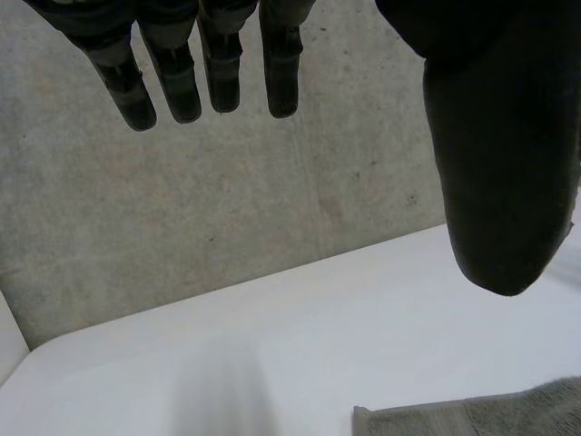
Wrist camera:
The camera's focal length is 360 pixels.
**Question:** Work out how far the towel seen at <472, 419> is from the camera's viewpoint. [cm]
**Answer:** Estimated at 30.7 centimeters.

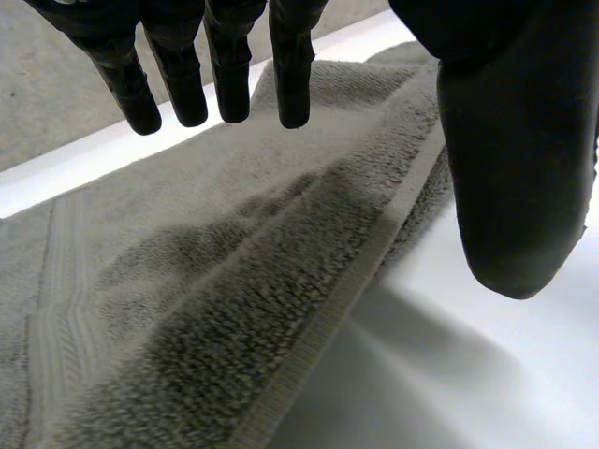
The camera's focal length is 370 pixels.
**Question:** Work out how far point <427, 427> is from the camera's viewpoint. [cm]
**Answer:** Estimated at 14.0 centimeters.

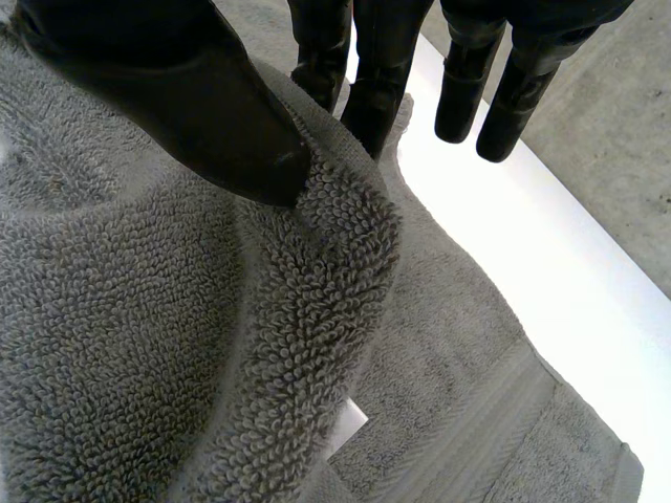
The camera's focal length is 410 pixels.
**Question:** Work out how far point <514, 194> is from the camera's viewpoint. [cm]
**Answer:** Estimated at 45.8 centimeters.

